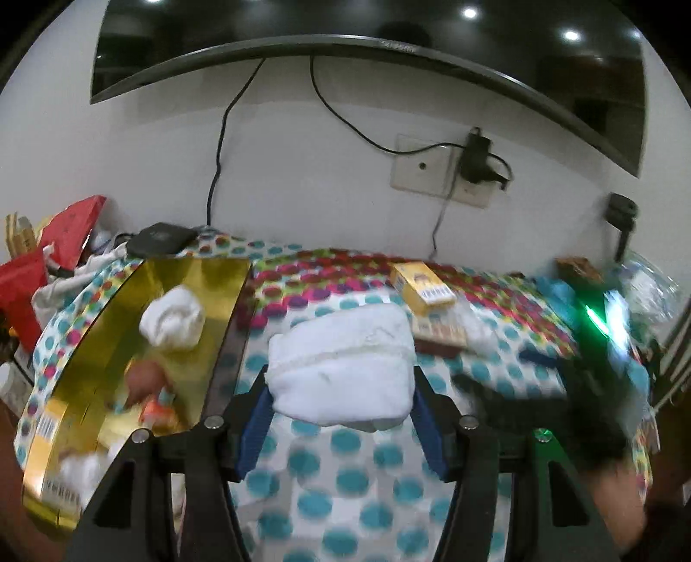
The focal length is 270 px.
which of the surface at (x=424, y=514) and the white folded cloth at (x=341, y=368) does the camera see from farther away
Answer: the surface at (x=424, y=514)
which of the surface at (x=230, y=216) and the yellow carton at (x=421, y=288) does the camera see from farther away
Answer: the surface at (x=230, y=216)
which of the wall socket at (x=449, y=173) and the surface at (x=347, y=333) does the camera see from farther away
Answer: the wall socket at (x=449, y=173)
